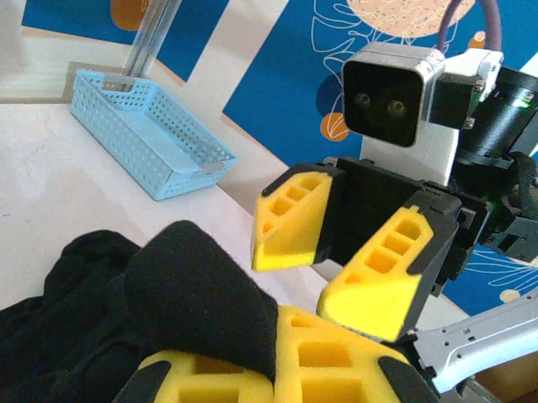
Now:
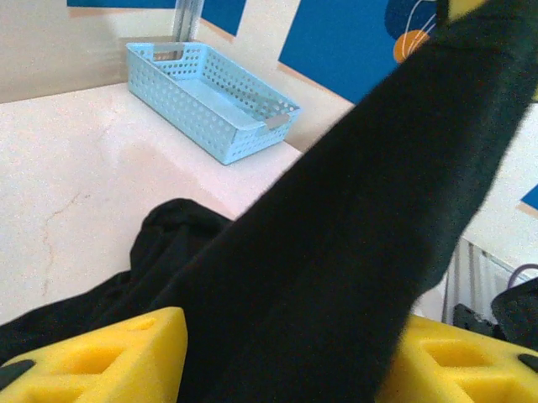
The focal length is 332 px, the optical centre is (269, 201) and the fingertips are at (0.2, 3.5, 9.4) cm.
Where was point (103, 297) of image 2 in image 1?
[8, 322]
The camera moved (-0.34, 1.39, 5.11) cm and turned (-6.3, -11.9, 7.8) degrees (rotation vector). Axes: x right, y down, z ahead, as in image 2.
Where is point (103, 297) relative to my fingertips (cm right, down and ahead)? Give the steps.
In image 1: (8, 322)
Lens distortion: small
Without the rotation = (8, 322) rotated by (6.3, 11.9, -7.8) degrees = (124, 295)
Shift in x = 124 − 103 = 21 px
Pixels from centre = 124 − 269 = -145 px
Depth = (focal length × move right − pixels from centre × move ahead) ÷ shift = (332 × (-0.34) − (-145) × 5.11) ÷ 21 = (-112.88 − (-740.95)) ÷ 21 = 628.07 ÷ 21 = 29.9 cm
Right of the camera ≈ -15.1 cm
Down from the camera ≈ 8.8 cm
Offset = (right, down, depth) − fingertips = (-15.1, 8.8, 29.9) − (0.2, 3.5, 9.4) = (-15.3, 5.3, 20.5) cm
Would the fingertips close on that exact spot? no
